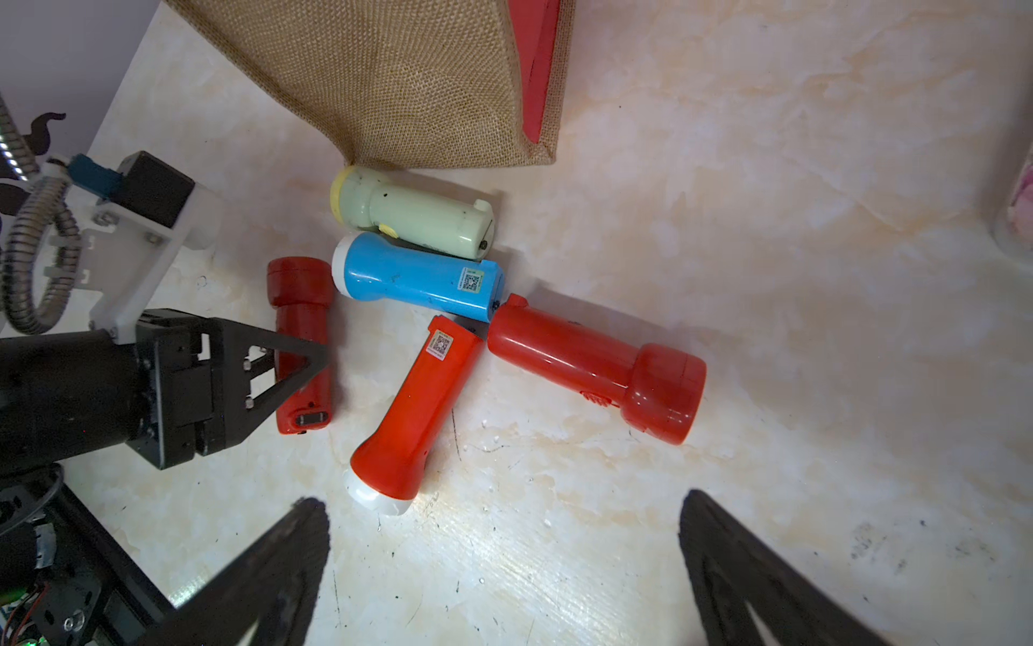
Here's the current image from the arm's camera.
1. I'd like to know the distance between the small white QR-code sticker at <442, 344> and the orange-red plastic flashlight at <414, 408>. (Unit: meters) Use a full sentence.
The straight-line distance between the small white QR-code sticker at <442, 344> and the orange-red plastic flashlight at <414, 408> is 0.042 meters.
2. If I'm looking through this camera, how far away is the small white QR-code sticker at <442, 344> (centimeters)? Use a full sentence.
The camera sees the small white QR-code sticker at <442, 344> at a depth of 23.6 centimeters.
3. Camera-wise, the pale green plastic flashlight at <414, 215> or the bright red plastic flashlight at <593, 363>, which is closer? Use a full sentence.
Out of the pale green plastic flashlight at <414, 215> and the bright red plastic flashlight at <593, 363>, closest to the camera is the bright red plastic flashlight.
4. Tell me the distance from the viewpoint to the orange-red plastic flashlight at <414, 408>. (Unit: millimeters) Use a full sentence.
The z-distance from the camera to the orange-red plastic flashlight at <414, 408> is 230 millimeters.
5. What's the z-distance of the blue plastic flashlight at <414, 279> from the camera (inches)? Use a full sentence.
From the lens, the blue plastic flashlight at <414, 279> is about 9.7 inches away.
